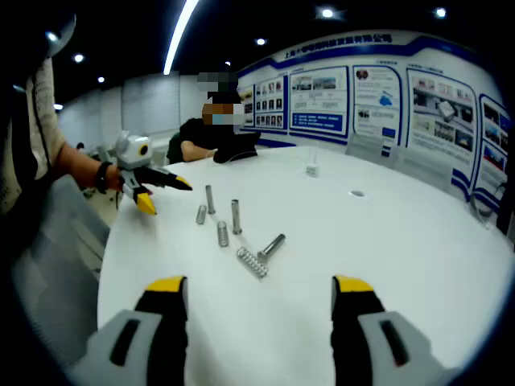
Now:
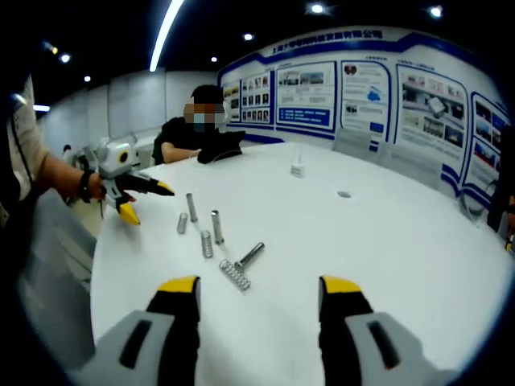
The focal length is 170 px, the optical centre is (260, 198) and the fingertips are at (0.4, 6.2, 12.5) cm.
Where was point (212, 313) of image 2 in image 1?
[224, 301]
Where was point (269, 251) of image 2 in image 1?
[288, 242]
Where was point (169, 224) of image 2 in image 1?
[187, 215]
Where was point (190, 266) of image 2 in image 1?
[205, 254]
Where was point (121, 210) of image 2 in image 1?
[138, 200]
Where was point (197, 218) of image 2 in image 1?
[215, 210]
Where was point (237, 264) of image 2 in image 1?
[260, 253]
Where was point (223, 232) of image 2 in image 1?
[240, 222]
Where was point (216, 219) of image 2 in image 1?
[235, 209]
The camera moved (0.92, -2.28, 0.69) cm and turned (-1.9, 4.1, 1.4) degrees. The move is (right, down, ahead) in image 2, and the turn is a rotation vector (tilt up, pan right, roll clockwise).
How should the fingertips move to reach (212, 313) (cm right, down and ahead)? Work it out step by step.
Same point in image 1: (224, 301)
Lens distortion: too large to triangulate
Depth ≈ 15.4 cm
Right of the camera ≈ -5.5 cm
Down from the camera ≈ 13.0 cm
Offset = (right, down, depth) − fingertips = (-5.5, 13.0, 15.4) − (0.4, 6.2, 12.5) = (-5.9, 6.8, 2.9) cm
If I closed now, would that point be between the fingertips? no
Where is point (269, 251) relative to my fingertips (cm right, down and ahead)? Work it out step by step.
Same point in image 1: (288, 242)
Lens distortion: small
Corrected for the turn = (288, 242) rotated by (1.9, -4.1, -1.4) degrees = (276, 235)
Disparity in y = 235 − 251 = -16 px
Pixels from centre = 235 − 198 = 37 px
Depth = (focal length × move down − pixels from centre × move ahead) ÷ disparity = (170 × (-2.28) − 37 × 0.69) ÷ (-16) = (-387.6 − 25.53) ÷ (-16) = -413.13 ÷ (-16) = 25.8 cm
Right of the camera ≈ 1.4 cm
Down from the camera ≈ 8.5 cm
Offset = (right, down, depth) − fingertips = (1.4, 8.5, 25.8) − (0.4, 6.2, 12.5) = (1.0, 2.3, 13.3) cm
If I closed now, would that point be between the fingertips? no
